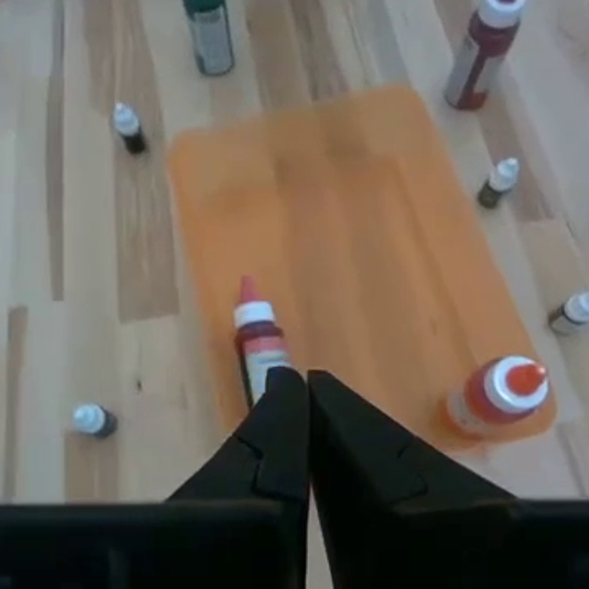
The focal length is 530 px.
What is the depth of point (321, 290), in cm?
40.0
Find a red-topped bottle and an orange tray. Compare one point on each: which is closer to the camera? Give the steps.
Red-topped bottle: at (260, 346), depth ~ 34.4 cm
Orange tray: at (326, 206), depth ~ 42.5 cm
Depths: 34.4 < 42.5
Closer: red-topped bottle
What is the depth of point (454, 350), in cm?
37.5
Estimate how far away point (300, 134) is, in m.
0.450
